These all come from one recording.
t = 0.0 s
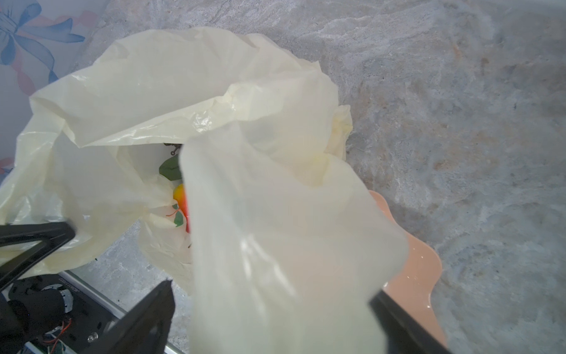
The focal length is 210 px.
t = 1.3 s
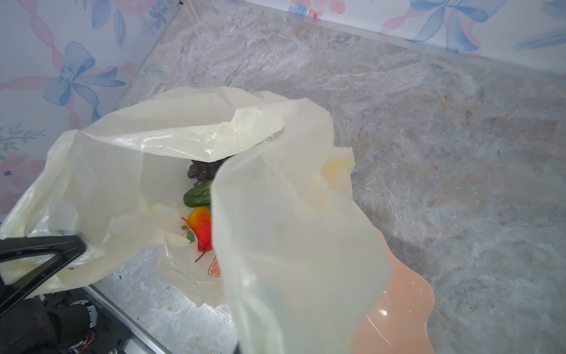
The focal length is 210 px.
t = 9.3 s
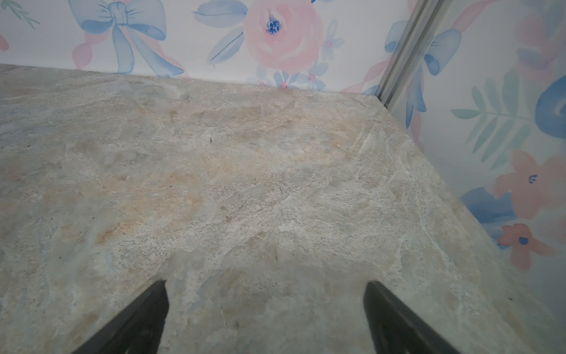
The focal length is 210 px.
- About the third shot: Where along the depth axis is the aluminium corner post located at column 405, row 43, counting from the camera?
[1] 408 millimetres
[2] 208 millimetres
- [1]
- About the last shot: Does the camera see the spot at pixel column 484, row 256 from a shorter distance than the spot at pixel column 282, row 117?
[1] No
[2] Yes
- [2]
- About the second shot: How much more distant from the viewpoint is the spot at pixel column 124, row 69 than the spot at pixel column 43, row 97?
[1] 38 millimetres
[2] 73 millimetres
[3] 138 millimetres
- [3]
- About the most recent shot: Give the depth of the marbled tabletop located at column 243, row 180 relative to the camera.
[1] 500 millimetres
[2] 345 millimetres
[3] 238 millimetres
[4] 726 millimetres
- [3]
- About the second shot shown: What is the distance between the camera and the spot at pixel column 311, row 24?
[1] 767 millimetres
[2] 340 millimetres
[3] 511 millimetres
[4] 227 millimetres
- [3]
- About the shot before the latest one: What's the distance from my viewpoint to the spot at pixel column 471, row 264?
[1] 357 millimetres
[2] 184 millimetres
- [1]
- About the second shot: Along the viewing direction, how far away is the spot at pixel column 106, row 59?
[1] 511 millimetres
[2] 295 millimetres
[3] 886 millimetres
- [1]
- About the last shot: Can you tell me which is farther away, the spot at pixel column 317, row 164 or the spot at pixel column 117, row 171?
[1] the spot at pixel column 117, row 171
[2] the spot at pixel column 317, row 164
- [2]
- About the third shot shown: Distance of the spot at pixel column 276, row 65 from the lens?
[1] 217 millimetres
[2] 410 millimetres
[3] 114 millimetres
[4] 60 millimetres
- [2]
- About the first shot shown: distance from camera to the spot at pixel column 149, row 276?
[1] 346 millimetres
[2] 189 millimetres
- [1]
